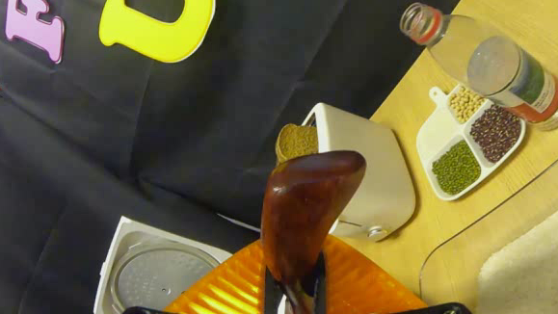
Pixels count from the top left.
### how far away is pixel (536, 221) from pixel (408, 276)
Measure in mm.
216 millimetres

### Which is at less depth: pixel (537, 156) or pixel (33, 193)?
Pixel (537, 156)

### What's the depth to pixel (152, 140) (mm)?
927 millimetres

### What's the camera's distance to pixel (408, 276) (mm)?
404 millimetres

